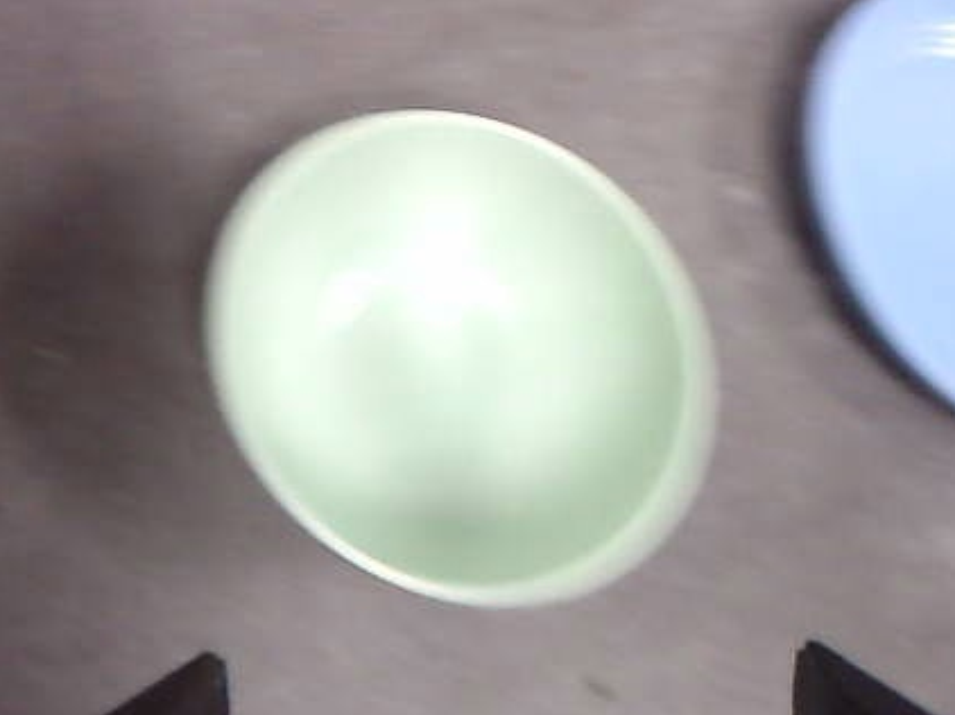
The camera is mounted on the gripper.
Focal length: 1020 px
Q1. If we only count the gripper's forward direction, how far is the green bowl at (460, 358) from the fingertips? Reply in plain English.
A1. The axial distance from the jaws to the green bowl at (460, 358) is 8.3 inches.

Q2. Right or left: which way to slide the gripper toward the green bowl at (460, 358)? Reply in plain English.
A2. To grasp the green bowl at (460, 358), the jaws have to slide left.

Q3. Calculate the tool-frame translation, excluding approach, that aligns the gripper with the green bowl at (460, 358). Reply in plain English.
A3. To line the gripper up with the green bowl at (460, 358) in its own frame, it should move 0.7 inches to the left and 0.9 inches down.

